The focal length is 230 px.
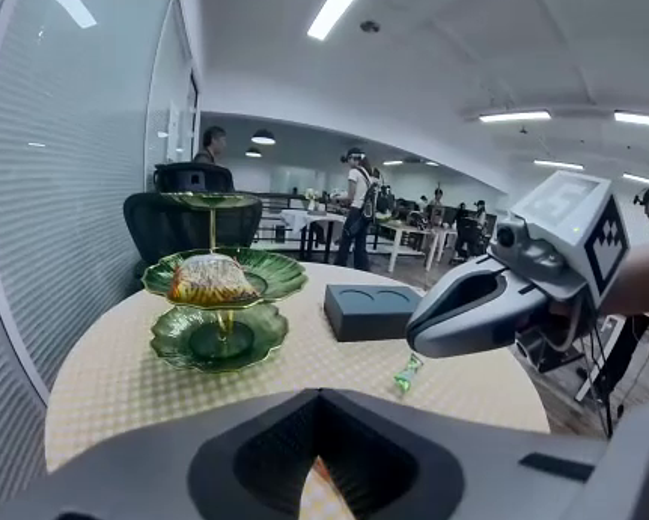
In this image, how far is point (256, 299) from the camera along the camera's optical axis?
0.778 ft

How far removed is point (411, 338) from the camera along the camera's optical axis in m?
0.170

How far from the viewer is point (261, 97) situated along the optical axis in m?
3.072

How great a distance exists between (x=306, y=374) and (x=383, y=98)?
15.041ft

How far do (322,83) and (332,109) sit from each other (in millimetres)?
448

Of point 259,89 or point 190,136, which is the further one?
point 259,89

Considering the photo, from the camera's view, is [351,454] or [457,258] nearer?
[351,454]

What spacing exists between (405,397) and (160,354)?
397 millimetres

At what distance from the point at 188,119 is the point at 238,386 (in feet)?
11.022

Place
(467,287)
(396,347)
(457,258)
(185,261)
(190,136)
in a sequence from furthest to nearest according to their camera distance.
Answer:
(457,258)
(190,136)
(396,347)
(185,261)
(467,287)

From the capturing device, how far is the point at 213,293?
0.221 meters

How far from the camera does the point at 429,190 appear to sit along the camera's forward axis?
17.502 ft

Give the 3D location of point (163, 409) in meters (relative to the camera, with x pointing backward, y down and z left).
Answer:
(-0.237, 0.207, 0.227)

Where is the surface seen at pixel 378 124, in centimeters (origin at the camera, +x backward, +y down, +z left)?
(-377.2, -245.7, -98.1)

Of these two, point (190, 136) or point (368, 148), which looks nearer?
point (190, 136)

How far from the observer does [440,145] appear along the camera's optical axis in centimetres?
423.1

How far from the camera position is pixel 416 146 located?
13.527ft

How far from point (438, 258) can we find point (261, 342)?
196.36 inches

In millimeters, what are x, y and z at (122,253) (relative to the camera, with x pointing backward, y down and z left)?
(-865, -46, 959)

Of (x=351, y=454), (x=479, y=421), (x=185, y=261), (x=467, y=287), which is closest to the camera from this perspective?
(x=351, y=454)

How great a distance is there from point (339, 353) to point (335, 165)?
16.225ft

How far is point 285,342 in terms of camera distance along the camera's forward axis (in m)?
0.430

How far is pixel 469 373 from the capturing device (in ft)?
1.268
